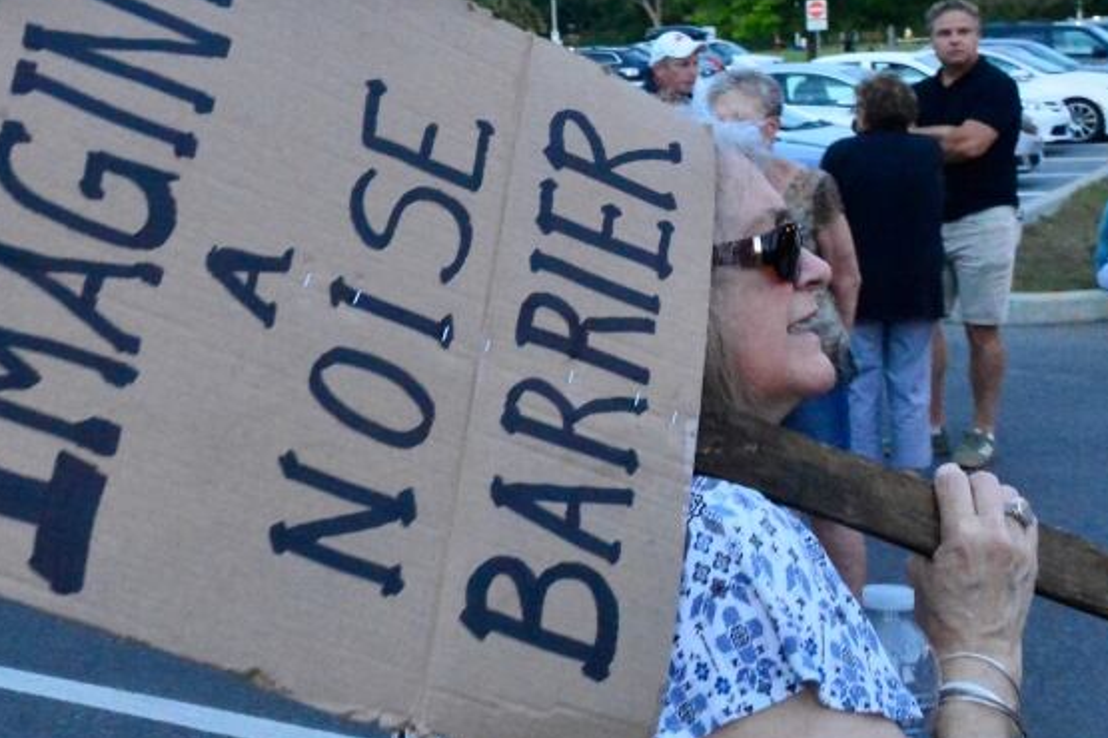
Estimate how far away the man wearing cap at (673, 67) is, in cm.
710.5
